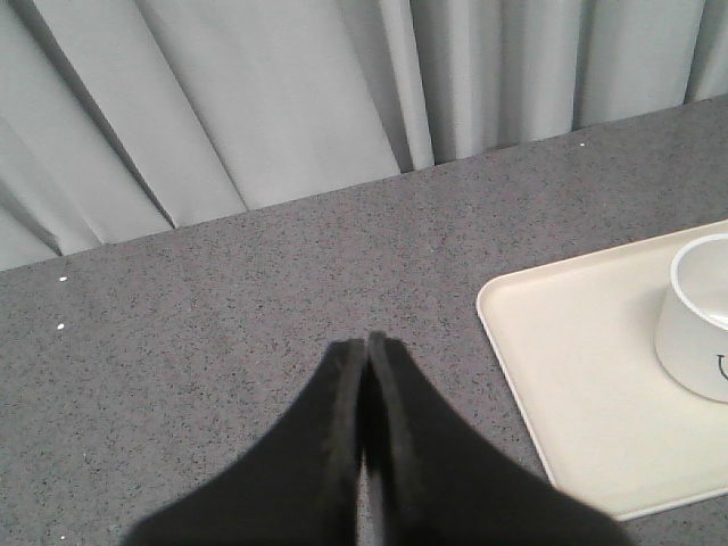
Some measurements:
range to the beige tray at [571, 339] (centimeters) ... 46.2
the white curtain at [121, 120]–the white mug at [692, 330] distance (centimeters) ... 52.0
